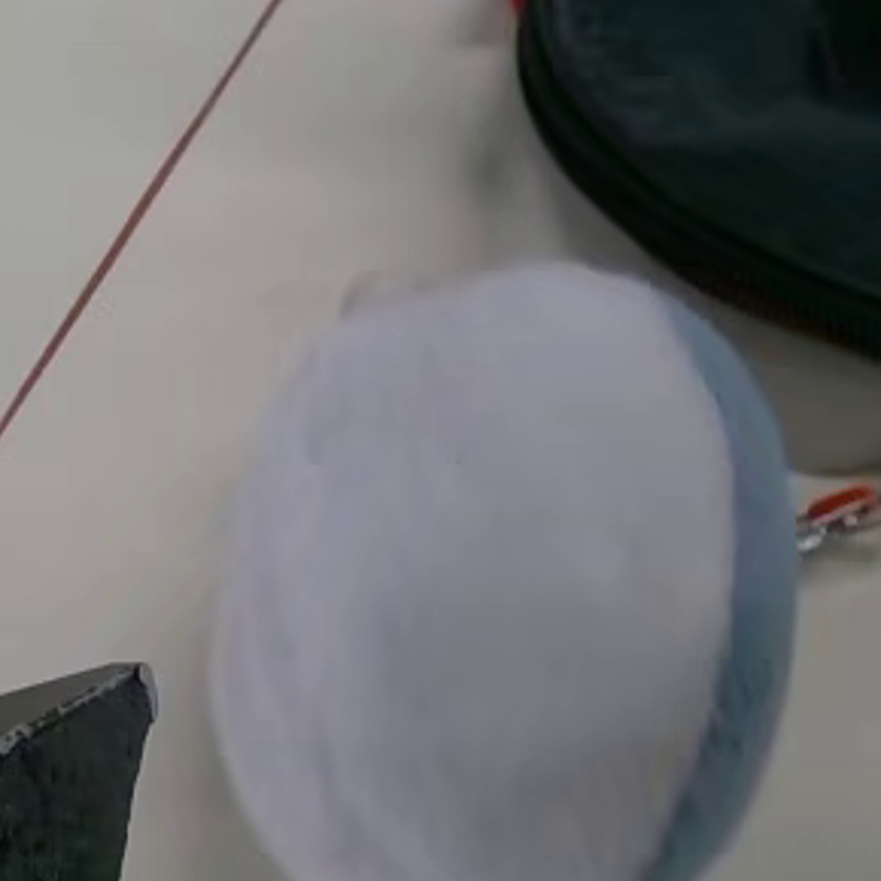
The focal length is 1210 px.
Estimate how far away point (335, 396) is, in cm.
14.0
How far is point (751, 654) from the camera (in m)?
0.117
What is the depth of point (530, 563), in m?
0.119
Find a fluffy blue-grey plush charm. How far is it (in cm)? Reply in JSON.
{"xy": [505, 627], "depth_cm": 11.8}
